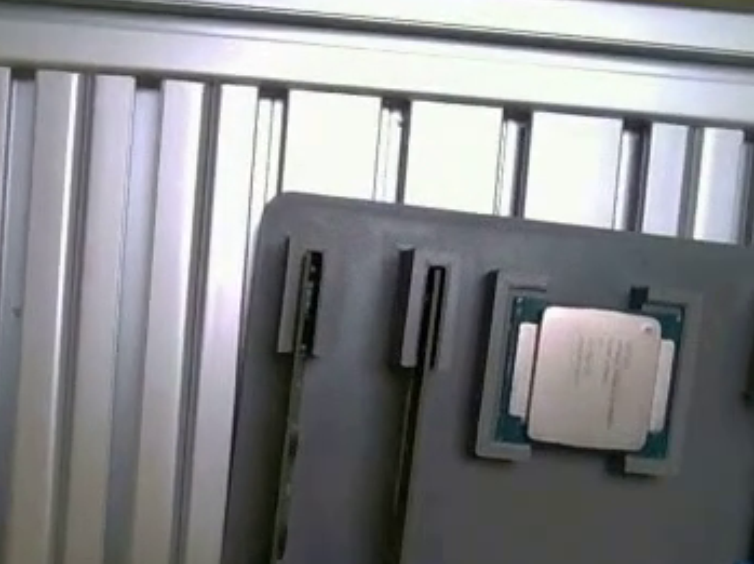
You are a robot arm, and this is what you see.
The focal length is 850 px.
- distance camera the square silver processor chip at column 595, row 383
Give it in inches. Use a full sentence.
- The square silver processor chip at column 595, row 383 has a depth from the camera of 10.2 in.
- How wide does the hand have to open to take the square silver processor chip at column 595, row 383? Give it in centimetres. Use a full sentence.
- The width of the square silver processor chip at column 595, row 383 is 3.8 cm.
